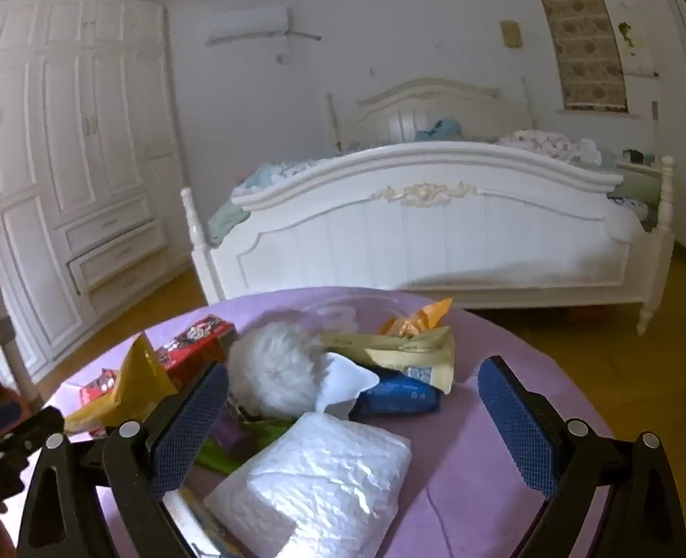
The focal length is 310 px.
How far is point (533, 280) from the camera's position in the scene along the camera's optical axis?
92.3cm

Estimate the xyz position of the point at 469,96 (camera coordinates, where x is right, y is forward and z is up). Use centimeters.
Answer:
(114.7, 231.8, 166.5)

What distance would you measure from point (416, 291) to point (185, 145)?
2.497 meters

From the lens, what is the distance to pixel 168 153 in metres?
2.223

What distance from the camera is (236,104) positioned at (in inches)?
98.30

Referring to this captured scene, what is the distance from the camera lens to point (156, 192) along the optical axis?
2.146 metres

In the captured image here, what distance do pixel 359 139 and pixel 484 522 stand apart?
3.088m

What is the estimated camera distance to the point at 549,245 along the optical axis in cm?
85.4

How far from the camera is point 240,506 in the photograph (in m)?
0.135

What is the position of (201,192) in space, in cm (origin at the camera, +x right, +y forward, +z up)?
(-132.2, 263.3, 81.0)

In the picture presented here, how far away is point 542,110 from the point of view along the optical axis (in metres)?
2.098

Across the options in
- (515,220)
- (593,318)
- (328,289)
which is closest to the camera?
(328,289)

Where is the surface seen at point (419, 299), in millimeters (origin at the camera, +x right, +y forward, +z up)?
(85, 339, -22)

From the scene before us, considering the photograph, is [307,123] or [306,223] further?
[307,123]

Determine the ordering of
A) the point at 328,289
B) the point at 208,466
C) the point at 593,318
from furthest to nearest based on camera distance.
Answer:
the point at 593,318
the point at 328,289
the point at 208,466

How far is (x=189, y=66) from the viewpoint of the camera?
2139 mm

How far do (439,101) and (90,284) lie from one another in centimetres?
317.3

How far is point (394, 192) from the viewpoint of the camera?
3.056 ft

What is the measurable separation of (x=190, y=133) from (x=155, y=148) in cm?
44.0

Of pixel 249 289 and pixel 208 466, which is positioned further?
pixel 249 289

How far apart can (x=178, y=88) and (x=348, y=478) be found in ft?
10.306

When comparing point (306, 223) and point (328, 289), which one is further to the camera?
point (306, 223)

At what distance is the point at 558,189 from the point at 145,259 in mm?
2552
